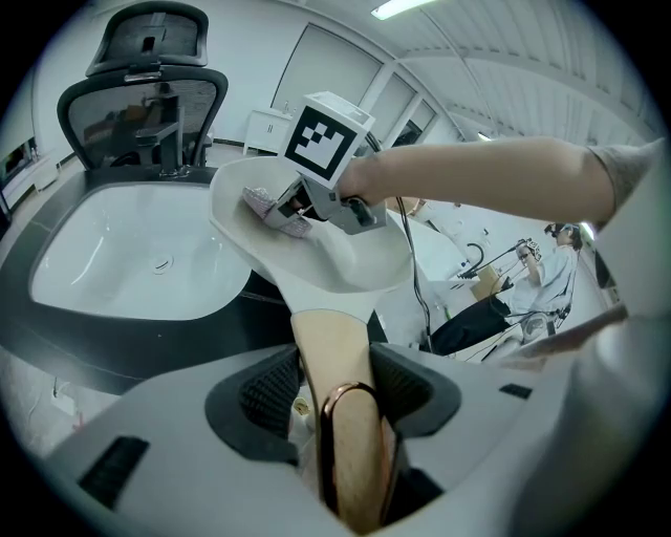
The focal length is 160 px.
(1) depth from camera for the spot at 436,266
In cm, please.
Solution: About 94.5 cm.
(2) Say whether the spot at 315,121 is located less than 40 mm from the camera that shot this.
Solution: No.
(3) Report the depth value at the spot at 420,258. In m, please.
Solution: About 0.926 m.
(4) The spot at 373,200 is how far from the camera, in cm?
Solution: About 18.2 cm.
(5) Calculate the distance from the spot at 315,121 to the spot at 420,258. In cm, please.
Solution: About 100.2 cm.
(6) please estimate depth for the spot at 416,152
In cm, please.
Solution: About 13.3 cm.
